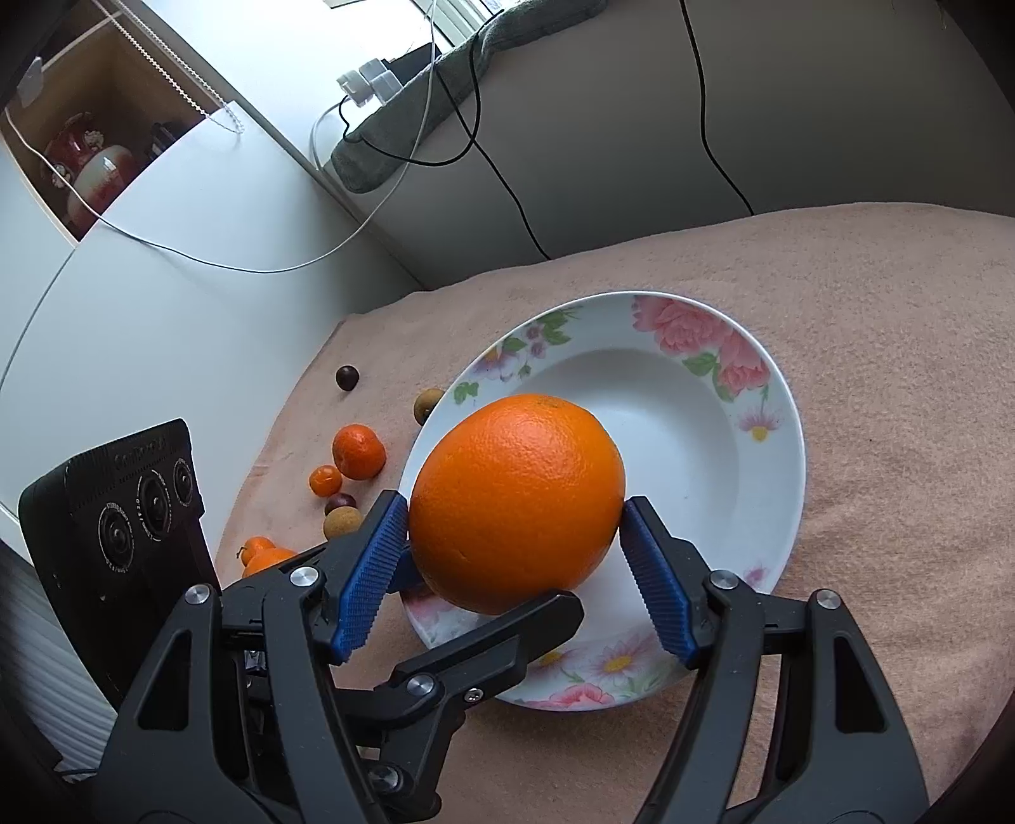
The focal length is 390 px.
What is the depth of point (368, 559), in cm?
8.2
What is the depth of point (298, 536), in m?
0.283
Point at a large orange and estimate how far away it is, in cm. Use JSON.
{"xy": [516, 502], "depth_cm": 9.5}
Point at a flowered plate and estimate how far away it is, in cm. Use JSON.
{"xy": [696, 404], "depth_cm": 14.3}
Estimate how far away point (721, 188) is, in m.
0.293
